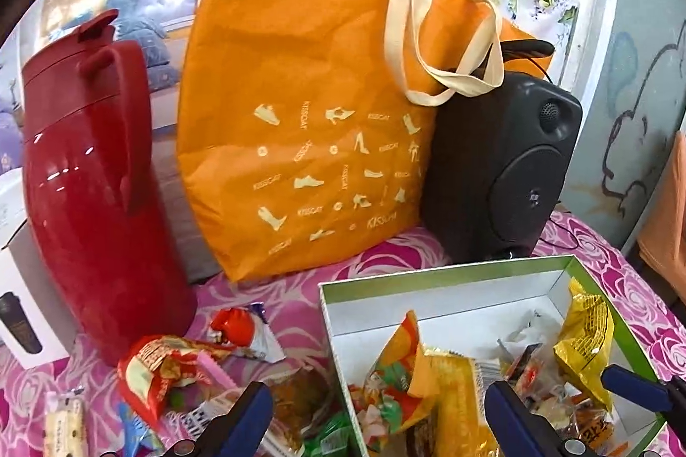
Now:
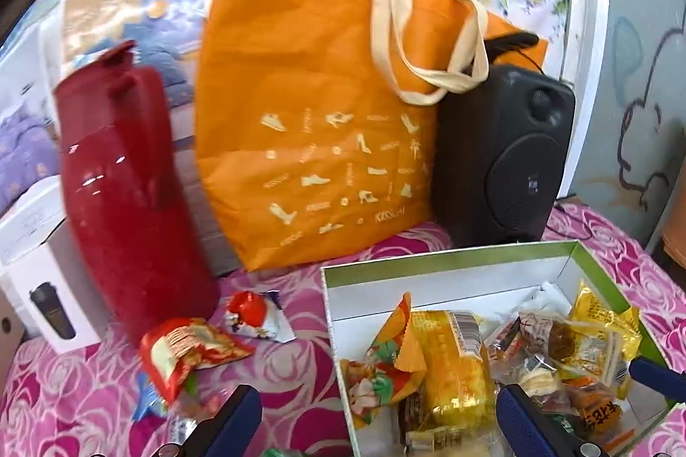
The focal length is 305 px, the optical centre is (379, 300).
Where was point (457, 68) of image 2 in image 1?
[468, 70]
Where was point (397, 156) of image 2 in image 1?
[395, 158]
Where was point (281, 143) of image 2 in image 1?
[275, 139]
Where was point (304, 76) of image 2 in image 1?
[307, 65]
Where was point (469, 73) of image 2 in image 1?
[481, 77]
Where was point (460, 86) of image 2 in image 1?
[472, 90]
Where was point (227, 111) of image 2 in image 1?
[217, 98]
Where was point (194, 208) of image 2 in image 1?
[169, 206]
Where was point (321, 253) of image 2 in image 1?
[309, 261]
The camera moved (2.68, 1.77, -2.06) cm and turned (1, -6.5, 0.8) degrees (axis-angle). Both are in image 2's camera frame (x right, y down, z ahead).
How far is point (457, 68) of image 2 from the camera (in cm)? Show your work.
Same point in image 1: (468, 70)
Lens distortion: too large to triangulate
Depth ≈ 23.6 cm
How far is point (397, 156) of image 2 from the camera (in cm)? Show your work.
Same point in image 1: (395, 158)
Lens distortion: too large to triangulate
Depth ≈ 30.5 cm
